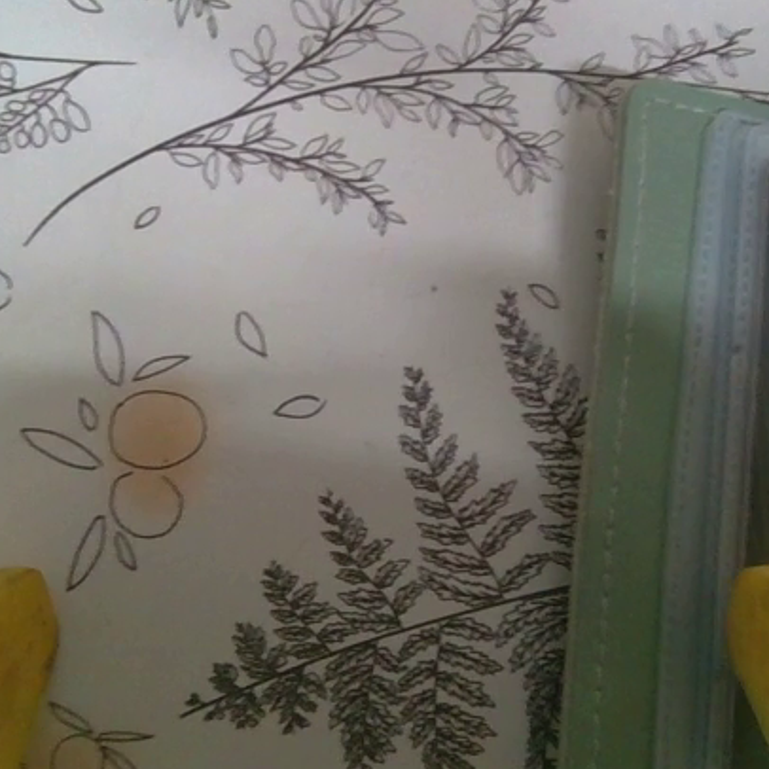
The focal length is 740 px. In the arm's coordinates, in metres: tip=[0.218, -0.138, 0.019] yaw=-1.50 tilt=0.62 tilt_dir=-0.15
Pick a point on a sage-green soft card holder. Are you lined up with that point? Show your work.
Sage-green soft card holder: pixel (610, 705)
Where the gripper would land if lowered vertically: (408, 584)
Offset right in the picture ≈ 0.025 m
Offset up in the picture ≈ -0.015 m
Picture right, in the arm's axes = (cos(yaw), sin(yaw)) = (cos(-1.50), sin(-1.50)) = (0.071, -0.997)
Picture up, in the arm's axes = (-sin(yaw), cos(yaw)) = (0.997, 0.071)
Move = offset right × picture right + offset up × picture up = 0.025 × (0.071, -0.997) + (-0.015) × (0.997, 0.071) = (-0.013, -0.026) m
New position = tip + move = (0.218, -0.138) + (-0.013, -0.026) = (0.205, -0.164) m
Distance to move = √((-0.013)² + (-0.026)²) = 0.029 m
Lined up (within 0.02 m)? 0.029 ≥ 0.02, so no
